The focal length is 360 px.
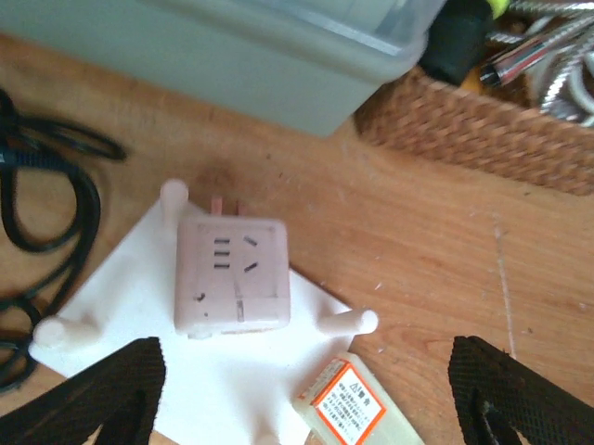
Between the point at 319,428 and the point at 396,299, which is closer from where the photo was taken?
the point at 319,428

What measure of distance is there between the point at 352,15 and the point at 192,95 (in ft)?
0.445

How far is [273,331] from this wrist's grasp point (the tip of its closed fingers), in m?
0.140

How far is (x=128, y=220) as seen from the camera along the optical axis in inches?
9.46

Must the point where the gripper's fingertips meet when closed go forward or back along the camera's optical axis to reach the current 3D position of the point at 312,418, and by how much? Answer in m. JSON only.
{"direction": "forward", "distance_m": 0.110}

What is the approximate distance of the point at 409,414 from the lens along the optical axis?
256 millimetres

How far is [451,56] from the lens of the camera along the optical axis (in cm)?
24.2

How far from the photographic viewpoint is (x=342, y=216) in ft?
0.957

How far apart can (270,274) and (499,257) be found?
0.244 metres

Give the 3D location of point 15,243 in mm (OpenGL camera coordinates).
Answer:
(-169, -10, -210)

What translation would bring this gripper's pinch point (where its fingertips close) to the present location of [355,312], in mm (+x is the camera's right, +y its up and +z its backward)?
(27, -13, -101)

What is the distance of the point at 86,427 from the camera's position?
6.4 cm

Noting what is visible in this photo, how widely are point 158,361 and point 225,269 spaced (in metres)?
0.085

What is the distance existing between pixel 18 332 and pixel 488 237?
36.0 centimetres

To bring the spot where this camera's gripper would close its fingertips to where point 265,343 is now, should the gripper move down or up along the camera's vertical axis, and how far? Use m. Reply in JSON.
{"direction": "down", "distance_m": 0.040}

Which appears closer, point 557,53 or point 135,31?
point 135,31

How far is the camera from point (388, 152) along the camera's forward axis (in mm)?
327

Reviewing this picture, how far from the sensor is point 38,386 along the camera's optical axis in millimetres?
197

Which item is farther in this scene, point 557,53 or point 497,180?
point 497,180

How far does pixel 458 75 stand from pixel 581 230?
24.9cm

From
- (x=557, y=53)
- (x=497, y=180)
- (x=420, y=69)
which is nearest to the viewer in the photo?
(x=420, y=69)

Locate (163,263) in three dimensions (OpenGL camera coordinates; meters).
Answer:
(-0.086, -0.023, -0.223)

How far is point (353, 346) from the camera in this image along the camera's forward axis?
0.260m

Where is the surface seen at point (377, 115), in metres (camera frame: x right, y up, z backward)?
(0.060, 0.090, -0.292)

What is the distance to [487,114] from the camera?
27.0cm

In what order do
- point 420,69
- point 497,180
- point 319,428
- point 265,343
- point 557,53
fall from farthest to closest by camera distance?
1. point 497,180
2. point 557,53
3. point 420,69
4. point 265,343
5. point 319,428

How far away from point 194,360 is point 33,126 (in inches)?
6.65
